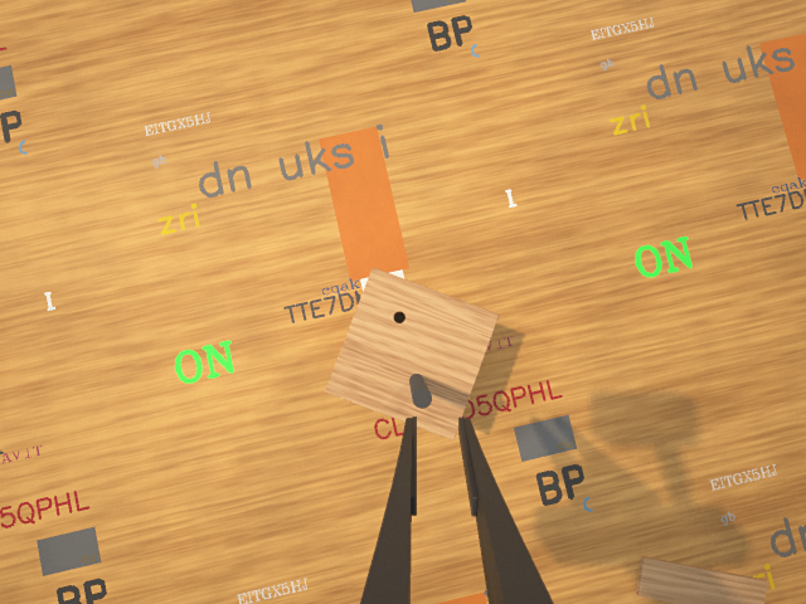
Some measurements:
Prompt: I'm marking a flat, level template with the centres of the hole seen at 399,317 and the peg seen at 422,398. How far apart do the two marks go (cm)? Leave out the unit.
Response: 4.1

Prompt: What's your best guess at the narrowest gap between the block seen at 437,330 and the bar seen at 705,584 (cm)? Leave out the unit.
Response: 19.2

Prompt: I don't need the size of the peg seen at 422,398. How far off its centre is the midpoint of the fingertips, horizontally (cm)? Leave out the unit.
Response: 0.3

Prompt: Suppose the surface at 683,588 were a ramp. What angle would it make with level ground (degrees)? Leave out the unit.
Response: 0

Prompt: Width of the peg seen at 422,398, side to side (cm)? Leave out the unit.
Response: 0.9

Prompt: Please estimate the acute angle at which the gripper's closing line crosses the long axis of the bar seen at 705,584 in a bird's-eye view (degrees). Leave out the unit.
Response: 11

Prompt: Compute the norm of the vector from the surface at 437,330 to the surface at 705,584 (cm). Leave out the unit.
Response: 30.0

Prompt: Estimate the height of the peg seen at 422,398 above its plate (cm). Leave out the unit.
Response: 5.7

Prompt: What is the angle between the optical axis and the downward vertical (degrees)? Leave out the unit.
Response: 3

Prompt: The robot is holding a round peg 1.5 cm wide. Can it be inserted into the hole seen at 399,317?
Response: No

